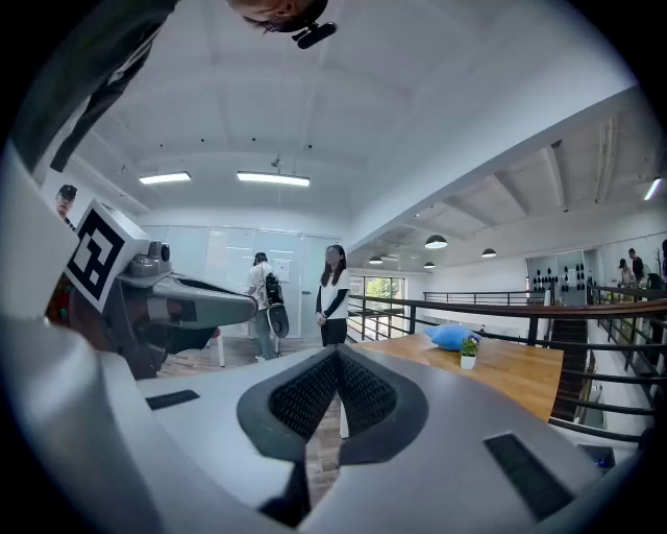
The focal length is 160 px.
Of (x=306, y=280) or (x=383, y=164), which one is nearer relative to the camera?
(x=383, y=164)

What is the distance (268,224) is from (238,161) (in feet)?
5.154

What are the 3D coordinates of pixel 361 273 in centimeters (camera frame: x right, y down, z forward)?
(117.2, 23.9, 693.2)

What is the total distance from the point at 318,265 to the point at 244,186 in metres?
2.717

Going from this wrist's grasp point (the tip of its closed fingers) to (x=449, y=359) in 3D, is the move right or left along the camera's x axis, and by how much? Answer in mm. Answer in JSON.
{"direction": "right", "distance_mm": 604}

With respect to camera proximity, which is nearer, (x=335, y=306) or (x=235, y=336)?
(x=335, y=306)

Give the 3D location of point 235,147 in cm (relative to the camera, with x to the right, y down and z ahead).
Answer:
(-196.0, -237.5, 231.3)

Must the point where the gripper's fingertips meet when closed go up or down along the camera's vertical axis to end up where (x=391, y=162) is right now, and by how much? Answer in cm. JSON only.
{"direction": "up", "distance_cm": 176.2}

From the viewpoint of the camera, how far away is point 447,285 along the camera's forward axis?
6.382m

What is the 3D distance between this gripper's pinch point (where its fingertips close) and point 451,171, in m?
1.845

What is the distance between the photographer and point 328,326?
1474 millimetres

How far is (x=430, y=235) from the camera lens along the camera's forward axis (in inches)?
229.52

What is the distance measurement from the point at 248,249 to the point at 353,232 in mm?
2446

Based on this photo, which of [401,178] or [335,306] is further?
[401,178]

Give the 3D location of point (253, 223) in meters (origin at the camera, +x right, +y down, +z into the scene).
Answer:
(-1.870, -1.033, 3.308)

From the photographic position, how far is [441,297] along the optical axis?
266.76 inches

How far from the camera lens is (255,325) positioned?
2.026 meters

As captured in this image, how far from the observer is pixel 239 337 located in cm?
286.4

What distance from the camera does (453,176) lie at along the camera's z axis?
3.790ft

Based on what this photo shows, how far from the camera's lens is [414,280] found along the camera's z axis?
7.416m

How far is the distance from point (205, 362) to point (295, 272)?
94.38 inches

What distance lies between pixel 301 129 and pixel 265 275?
100.76 inches

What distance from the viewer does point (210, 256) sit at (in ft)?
9.748

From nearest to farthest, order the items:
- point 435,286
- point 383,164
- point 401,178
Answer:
point 401,178 < point 383,164 < point 435,286

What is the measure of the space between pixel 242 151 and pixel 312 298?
3435 mm

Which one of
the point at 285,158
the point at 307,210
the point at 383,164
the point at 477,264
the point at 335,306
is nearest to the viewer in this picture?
the point at 335,306

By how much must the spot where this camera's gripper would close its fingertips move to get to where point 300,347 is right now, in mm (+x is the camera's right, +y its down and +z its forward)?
(-648, 1466, 2671)
